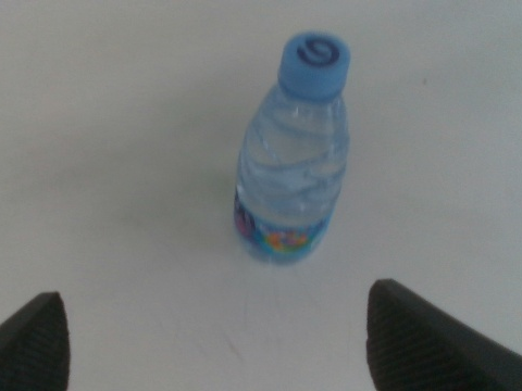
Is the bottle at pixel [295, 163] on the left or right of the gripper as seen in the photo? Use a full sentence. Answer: To reach the bottle at pixel [295, 163], the hand has to go right.
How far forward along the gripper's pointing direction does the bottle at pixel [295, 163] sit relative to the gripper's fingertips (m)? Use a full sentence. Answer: Only counting the approach direction, the bottle at pixel [295, 163] is forward of the fingertip plane by 0.136 metres.
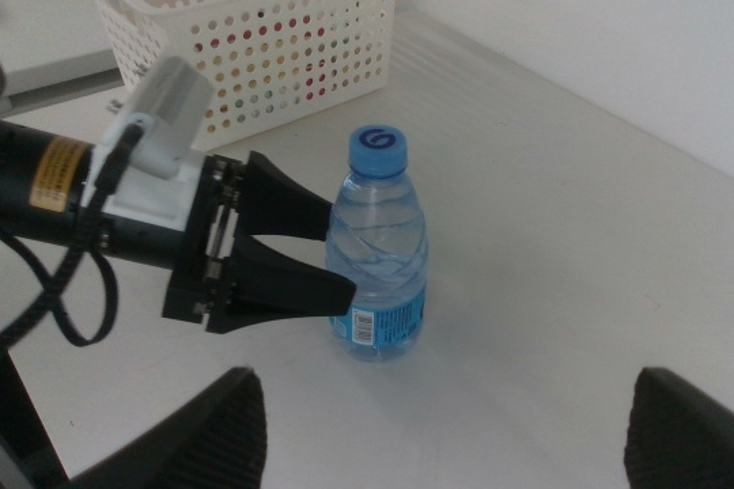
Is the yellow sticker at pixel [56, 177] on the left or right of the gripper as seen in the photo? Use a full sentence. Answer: To reach the yellow sticker at pixel [56, 177], the hand has to go left.
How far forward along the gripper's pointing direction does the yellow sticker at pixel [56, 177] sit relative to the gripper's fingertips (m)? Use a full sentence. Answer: Only counting the approach direction, the yellow sticker at pixel [56, 177] is forward of the fingertip plane by 0.168 metres.
